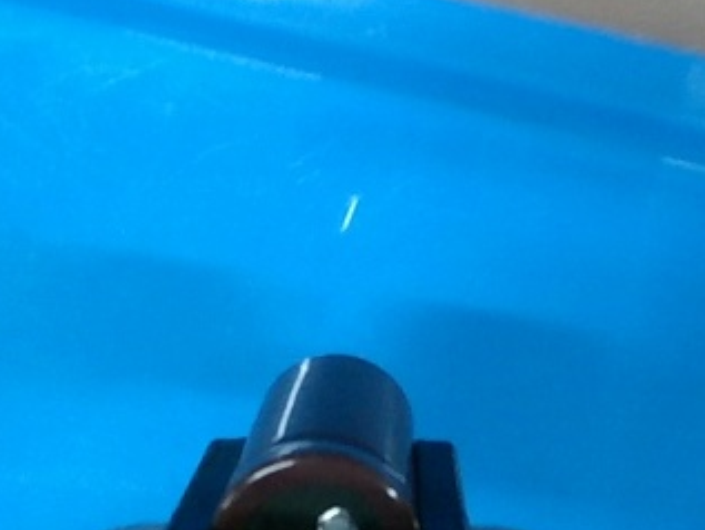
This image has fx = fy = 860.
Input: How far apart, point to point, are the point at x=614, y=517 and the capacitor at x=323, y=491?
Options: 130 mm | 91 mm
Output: 130 mm
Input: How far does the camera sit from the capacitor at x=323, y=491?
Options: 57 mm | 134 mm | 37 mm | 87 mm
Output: 134 mm
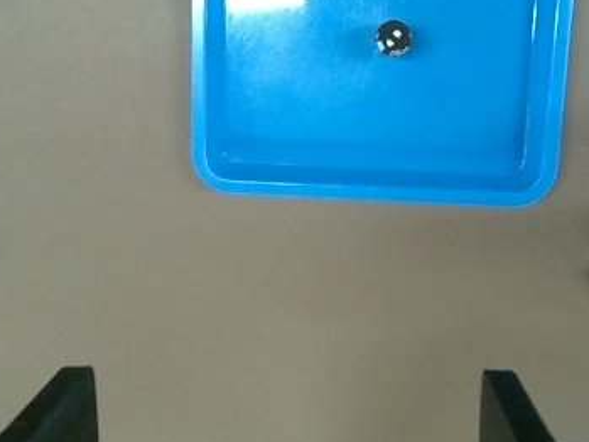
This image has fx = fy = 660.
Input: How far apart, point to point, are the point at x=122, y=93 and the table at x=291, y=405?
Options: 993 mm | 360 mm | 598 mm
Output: 360 mm
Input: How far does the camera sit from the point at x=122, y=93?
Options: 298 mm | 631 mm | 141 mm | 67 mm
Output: 631 mm
